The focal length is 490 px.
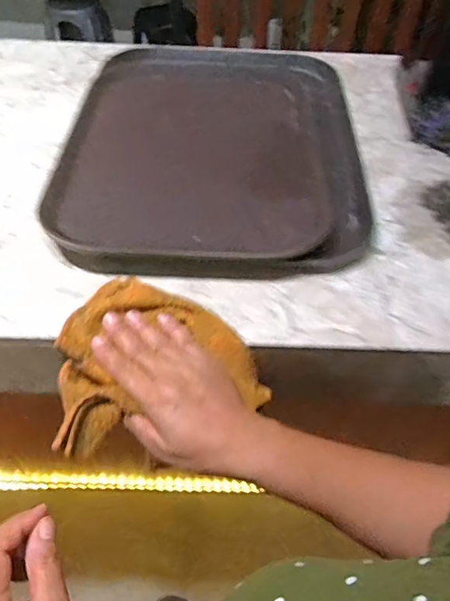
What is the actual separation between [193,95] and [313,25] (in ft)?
4.957

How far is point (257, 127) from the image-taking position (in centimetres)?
64.5

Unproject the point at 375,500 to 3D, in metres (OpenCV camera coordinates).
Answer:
(0.121, 0.160, 0.391)

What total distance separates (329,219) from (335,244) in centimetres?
3.1

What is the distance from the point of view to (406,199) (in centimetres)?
59.9

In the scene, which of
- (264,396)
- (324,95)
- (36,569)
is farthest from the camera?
(324,95)

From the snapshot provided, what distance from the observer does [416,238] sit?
21.74 inches

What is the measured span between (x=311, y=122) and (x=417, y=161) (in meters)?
0.152

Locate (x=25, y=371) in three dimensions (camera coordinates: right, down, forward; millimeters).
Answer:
(-199, 70, 487)

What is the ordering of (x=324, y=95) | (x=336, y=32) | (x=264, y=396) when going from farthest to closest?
(x=336, y=32)
(x=324, y=95)
(x=264, y=396)

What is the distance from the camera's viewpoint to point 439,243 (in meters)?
0.545

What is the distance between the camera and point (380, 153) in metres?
0.662

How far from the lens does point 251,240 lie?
51.0cm

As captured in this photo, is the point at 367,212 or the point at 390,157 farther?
the point at 390,157

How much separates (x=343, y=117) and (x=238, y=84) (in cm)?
16.5

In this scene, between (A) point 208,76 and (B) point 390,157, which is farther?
(A) point 208,76

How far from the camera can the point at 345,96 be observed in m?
0.748

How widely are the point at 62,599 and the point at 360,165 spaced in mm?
557

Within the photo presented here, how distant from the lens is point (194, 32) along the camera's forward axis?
1.873 m

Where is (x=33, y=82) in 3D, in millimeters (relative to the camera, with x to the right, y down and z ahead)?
(-295, -336, 750)

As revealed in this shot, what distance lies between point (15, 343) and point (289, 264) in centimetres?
27.8

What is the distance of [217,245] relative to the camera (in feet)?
1.665
